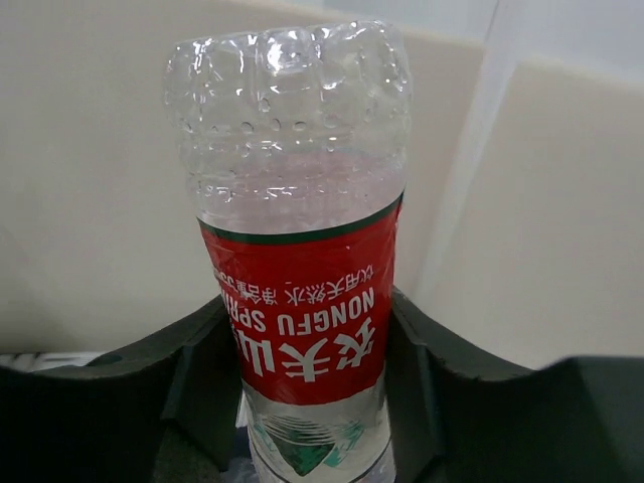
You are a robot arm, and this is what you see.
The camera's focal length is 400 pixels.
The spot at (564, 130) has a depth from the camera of 46.6 centimetres.
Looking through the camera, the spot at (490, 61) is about 57.8 centimetres away.
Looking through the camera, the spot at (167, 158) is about 54.4 centimetres away.
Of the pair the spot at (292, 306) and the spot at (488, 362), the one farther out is the spot at (292, 306).
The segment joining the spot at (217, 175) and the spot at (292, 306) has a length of 3.5 centimetres.
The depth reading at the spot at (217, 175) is 8.9 centimetres.
